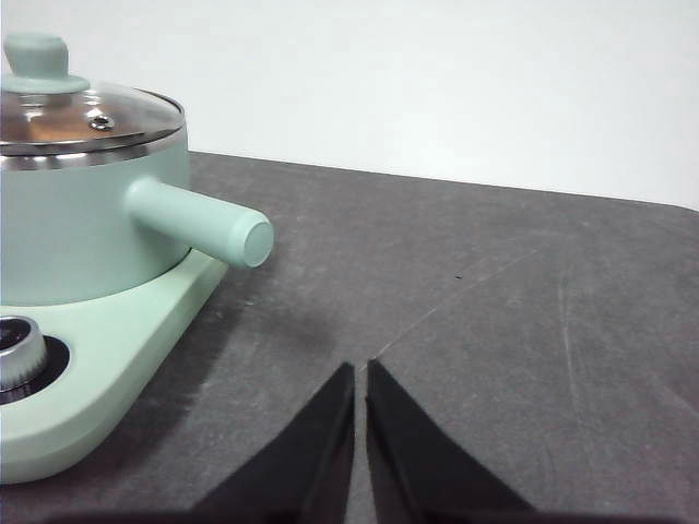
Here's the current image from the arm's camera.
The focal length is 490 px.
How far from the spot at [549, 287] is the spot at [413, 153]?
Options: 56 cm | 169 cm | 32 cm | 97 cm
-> 32 cm
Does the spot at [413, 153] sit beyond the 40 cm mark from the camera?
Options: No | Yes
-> Yes
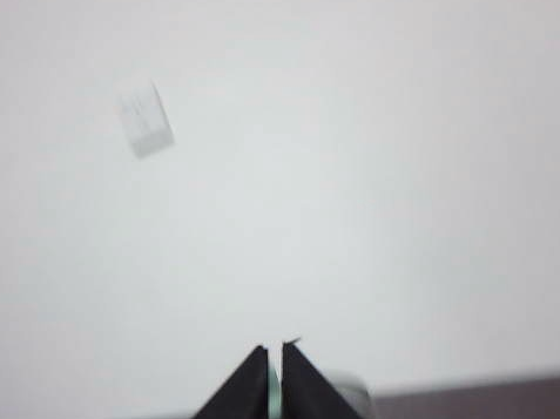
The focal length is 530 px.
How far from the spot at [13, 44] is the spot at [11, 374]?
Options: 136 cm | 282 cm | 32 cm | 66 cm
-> 66 cm
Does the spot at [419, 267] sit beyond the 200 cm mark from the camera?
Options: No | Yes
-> No
